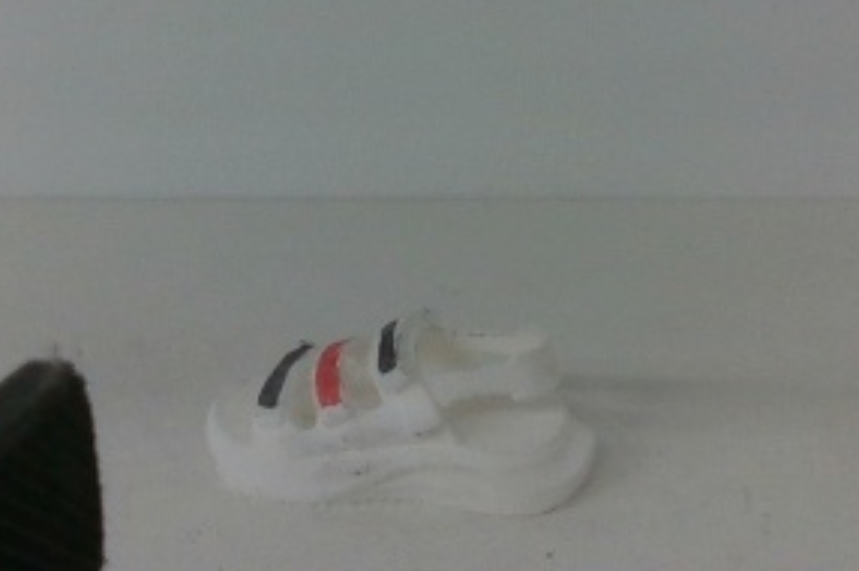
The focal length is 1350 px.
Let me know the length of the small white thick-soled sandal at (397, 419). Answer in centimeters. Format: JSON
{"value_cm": 12.3}
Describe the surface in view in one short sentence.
It is a plain, pale surface with a plain, light-coloured backdrop behind it.
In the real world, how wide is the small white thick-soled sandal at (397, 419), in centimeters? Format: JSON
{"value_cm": 5.9}
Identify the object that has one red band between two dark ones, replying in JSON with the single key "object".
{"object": "sandal"}
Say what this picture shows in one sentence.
A white, thick-soled sandal with two dark straps and one red strap sits on a plain pale surface, with a dark gripper finger visible at the lower left.
